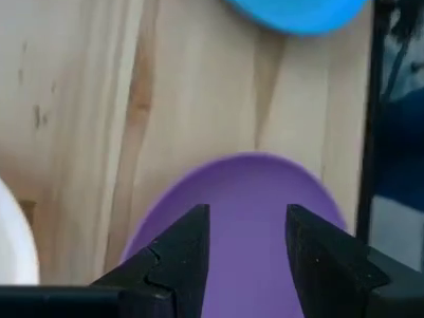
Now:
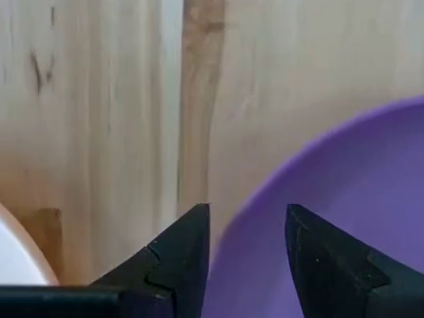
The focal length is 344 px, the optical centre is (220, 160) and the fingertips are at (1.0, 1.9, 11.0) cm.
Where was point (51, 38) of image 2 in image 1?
[50, 99]
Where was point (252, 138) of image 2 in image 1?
[160, 170]
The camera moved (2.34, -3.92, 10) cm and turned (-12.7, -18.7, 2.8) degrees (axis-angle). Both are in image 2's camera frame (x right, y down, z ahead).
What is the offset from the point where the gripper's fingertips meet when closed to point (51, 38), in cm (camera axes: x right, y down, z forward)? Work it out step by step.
In image 1: (50, 99)
Lens distortion: small
Corrected for the turn = (50, 99) rotated by (12.7, 18.7, -2.8) degrees = (164, 32)
Parallax in x = 164 − 51 = 113 px
Pixels from centre = 164 − 220 = -56 px
Depth = (focal length × move right − pixels from centre × move ahead) / parallax = (344 × 2.34 − (-56) × 10) / 113 = (804.96 − (-560)) / 113 = 1364.96 / 113 = 12.1 cm
Right of the camera = (x − centre x) × depth / focal length = (51 − 220) × 12.1 / 344 = -5.9 cm
Down from the camera = (y − centre y) × depth / focal length = (38 − 160) × 12.1 / 344 = -4.3 cm
Offset = (right, down, depth) − fingertips = (-5.9, -4.3, 12.1) − (1.0, 1.9, 11.0) = (-6.9, -6.2, 1.1) cm
If I closed now, would that point be between the fingertips? no
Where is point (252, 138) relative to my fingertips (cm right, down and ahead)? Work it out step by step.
In image 1: (160, 170)
Lens distortion: small
Corrected for the turn = (160, 170) rotated by (12.7, 18.7, -2.8) degrees = (272, 93)
Parallax in y = 93 − 138 = -45 px
Pixels from centre = 93 − 160 = -67 px
Depth = (focal length × move down − pixels from centre × move ahead) / parallax = (344 × (-3.92) − (-67) × 10) / (-45) = (-1348.48 − (-670)) / (-45) = -678.48 / (-45) = 15.1 cm
Right of the camera = (x − centre x) × depth / focal length = (252 − 220) × 15.1 / 344 = 1.4 cm
Down from the camera = (y − centre y) × depth / focal length = (138 − 160) × 15.1 / 344 = -1.0 cm
Offset = (right, down, depth) − fingertips = (1.4, -1.0, 15.1) − (1.0, 1.9, 11.0) = (0.4, -2.9, 4.1) cm
If I closed now, would that point be between the fingertips? no
